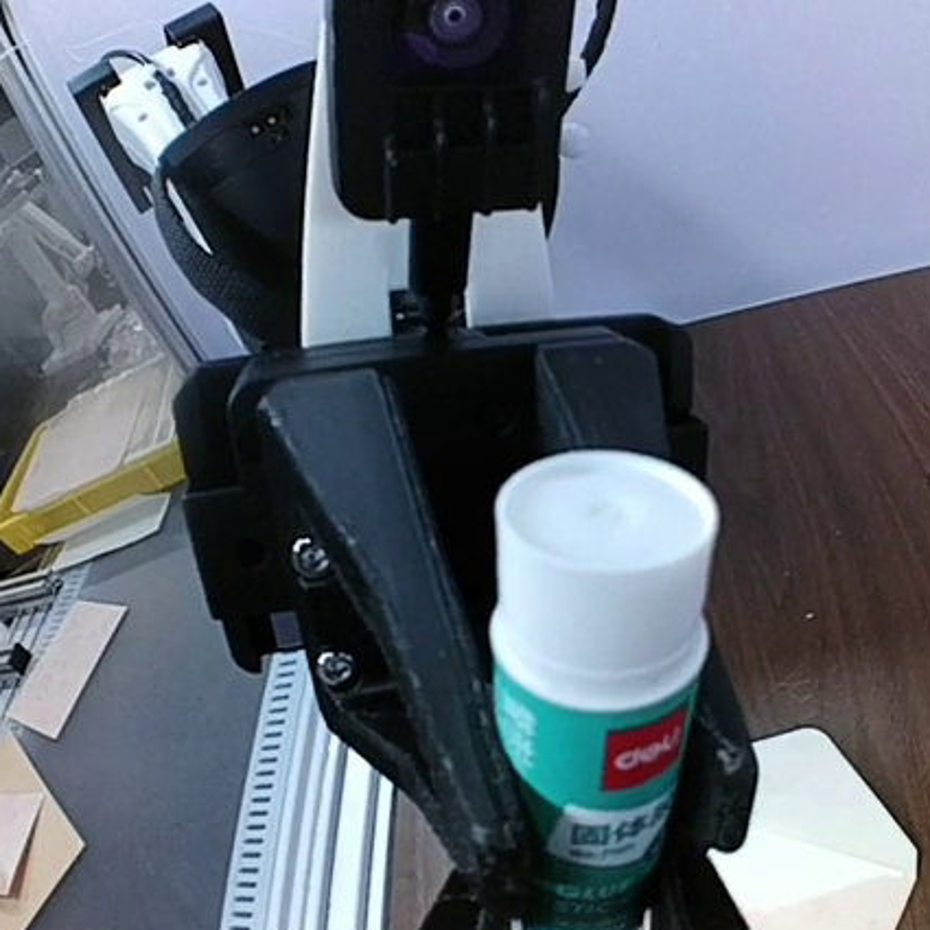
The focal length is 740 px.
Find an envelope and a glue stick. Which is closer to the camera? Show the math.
Envelope: at (821, 878), depth ~ 34.0 cm
Glue stick: at (607, 532), depth ~ 6.1 cm
Compare the depths: 6.1 < 34.0
Answer: glue stick
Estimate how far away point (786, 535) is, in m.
0.516
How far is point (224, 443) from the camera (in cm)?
12.6
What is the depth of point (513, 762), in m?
0.070
